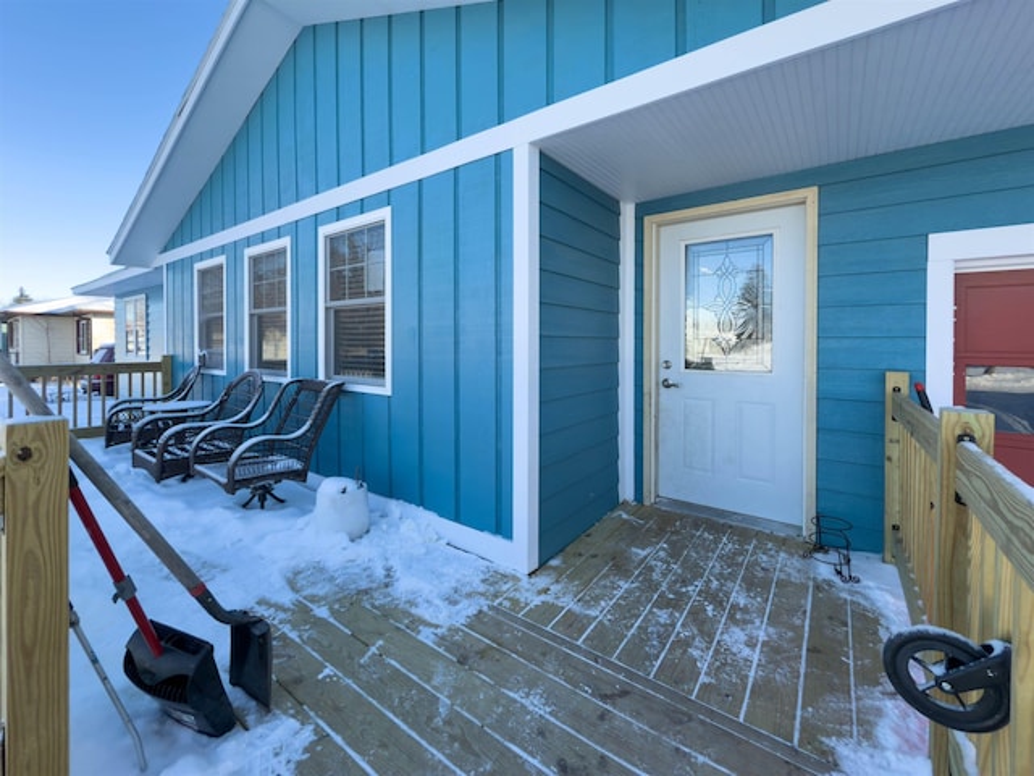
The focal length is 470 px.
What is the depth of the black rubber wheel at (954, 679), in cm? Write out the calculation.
Endpoints: (884, 671), (1011, 671)
Actual span ≈ 22.4 cm
Span in the image = 1011 − 884 = 127 px
Distance = focal length × actual span / span in the image = 470 × 22.4 / 127 = 82.9 cm
